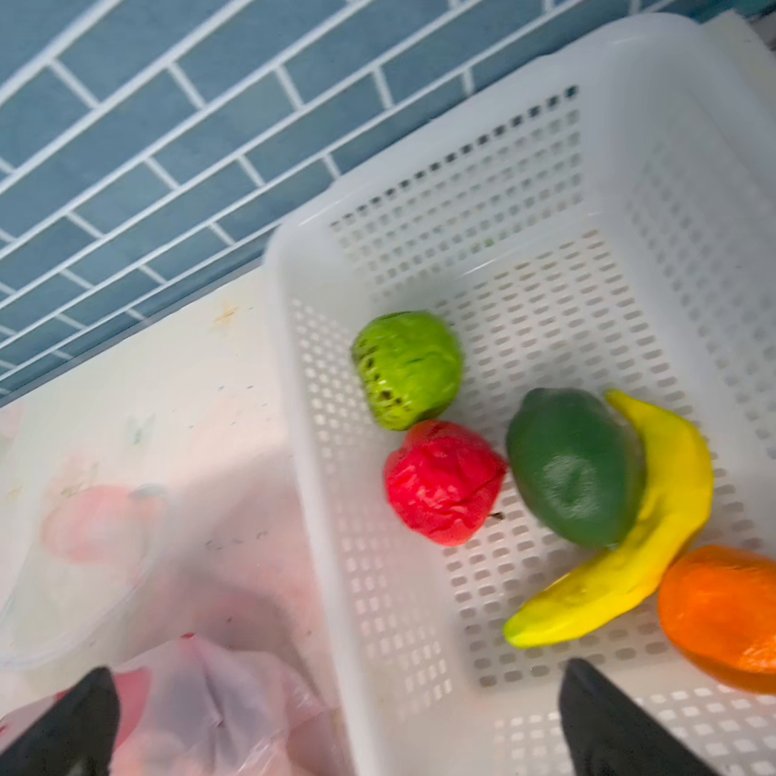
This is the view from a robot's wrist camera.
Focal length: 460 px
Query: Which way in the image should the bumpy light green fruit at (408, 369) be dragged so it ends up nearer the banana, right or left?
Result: Right.
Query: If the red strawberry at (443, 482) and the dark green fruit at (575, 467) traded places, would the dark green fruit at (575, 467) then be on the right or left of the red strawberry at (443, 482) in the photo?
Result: Left.
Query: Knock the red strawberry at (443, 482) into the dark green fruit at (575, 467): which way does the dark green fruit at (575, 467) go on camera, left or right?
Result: Right.
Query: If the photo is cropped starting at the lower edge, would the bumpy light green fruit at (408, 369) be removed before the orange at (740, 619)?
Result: No.
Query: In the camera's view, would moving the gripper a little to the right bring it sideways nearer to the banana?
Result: Yes.
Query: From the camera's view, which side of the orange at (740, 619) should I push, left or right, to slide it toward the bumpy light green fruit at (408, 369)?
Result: Right.
